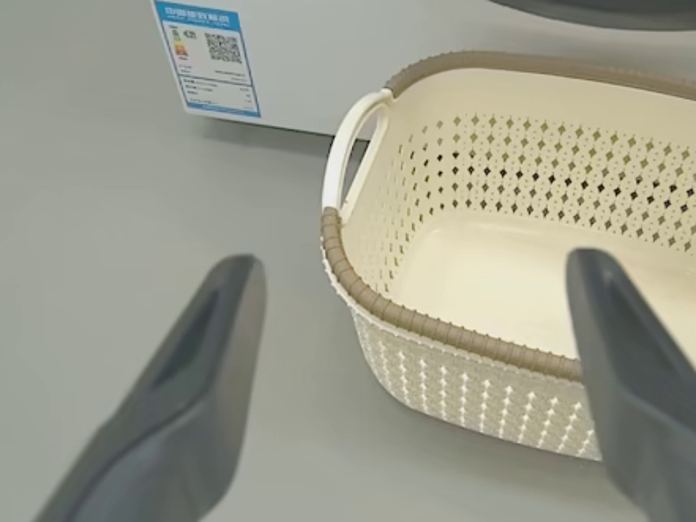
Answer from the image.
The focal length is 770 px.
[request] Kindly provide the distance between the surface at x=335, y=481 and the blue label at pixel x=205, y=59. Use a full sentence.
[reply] The distance separating the surface at x=335, y=481 and the blue label at pixel x=205, y=59 is roughly 31.9cm.
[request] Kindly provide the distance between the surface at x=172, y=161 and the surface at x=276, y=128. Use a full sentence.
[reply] The distance separating the surface at x=172, y=161 and the surface at x=276, y=128 is roughly 9.1cm.
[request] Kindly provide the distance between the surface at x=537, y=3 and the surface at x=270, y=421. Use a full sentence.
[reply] The distance separating the surface at x=537, y=3 and the surface at x=270, y=421 is roughly 30.3cm.
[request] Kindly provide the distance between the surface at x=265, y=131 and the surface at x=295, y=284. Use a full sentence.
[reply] The distance separating the surface at x=265, y=131 and the surface at x=295, y=284 is roughly 16.0cm.
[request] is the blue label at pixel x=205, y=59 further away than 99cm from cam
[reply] no
